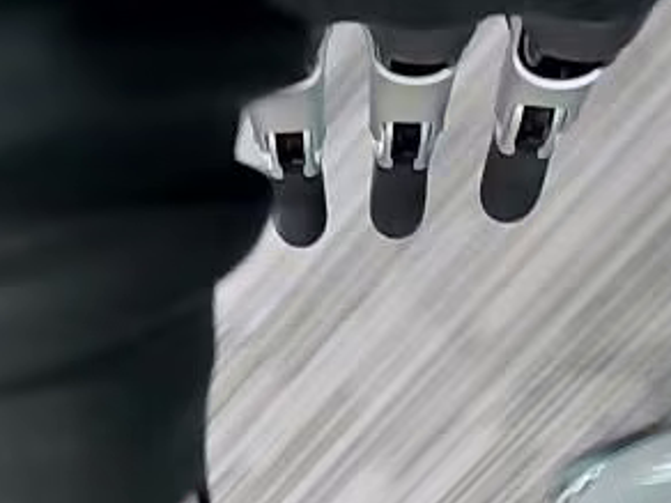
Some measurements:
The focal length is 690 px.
**Question:** Compute the depth of the point at (465,437) in camera coordinates. Reply in plain English.
**Answer:** 62.4 centimeters from the camera.

**Question:** The point at (550,382) or the point at (256,200): which one is nearer the camera? Reply in plain English.
**Answer:** The point at (256,200) sits closer.

**Question:** Determine whether the point at (281,3) or the point at (644,405) is closer to the camera. Reply in plain English.
**Answer:** Should be the point at (281,3).

**Question:** I want to know how far the point at (504,155) is from the camera. Reply in plain English.
**Answer:** 17.7 centimeters from the camera.

